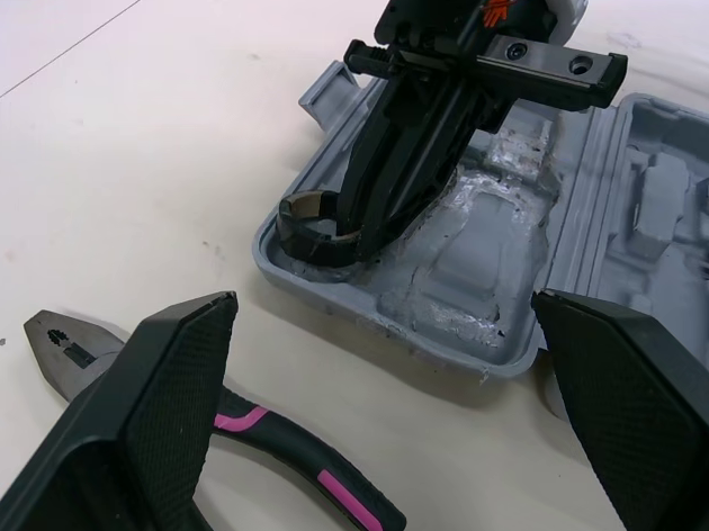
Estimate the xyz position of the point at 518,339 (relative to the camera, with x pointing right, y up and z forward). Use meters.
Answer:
(0.064, -0.029, 0.174)

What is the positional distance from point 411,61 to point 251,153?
0.365 feet

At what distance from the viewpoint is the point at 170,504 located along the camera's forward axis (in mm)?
67

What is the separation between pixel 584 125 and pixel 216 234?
208mm

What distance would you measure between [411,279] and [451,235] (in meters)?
0.032

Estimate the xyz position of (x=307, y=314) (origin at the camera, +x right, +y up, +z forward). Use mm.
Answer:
(-20, -21, 186)

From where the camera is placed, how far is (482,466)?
0.513ft

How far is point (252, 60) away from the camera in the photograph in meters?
0.284

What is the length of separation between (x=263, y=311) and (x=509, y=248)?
113 millimetres

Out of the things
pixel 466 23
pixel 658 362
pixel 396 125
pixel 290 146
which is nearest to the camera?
pixel 658 362

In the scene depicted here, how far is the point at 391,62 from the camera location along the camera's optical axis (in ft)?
0.542

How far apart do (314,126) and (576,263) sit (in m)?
0.154

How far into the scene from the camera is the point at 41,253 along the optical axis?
0.201 m

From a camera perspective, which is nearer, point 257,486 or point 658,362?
point 658,362

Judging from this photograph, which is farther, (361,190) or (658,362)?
(361,190)

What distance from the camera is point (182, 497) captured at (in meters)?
0.071

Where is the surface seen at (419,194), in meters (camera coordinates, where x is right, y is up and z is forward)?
(0.024, 0.027, 0.166)

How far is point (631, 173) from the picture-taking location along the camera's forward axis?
226 millimetres

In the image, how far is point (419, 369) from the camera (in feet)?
0.577

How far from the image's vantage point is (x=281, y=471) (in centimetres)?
15.3

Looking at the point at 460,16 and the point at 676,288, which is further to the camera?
the point at 676,288

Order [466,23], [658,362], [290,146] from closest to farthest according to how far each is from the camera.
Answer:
[658,362] < [466,23] < [290,146]

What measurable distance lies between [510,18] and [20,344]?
223 mm
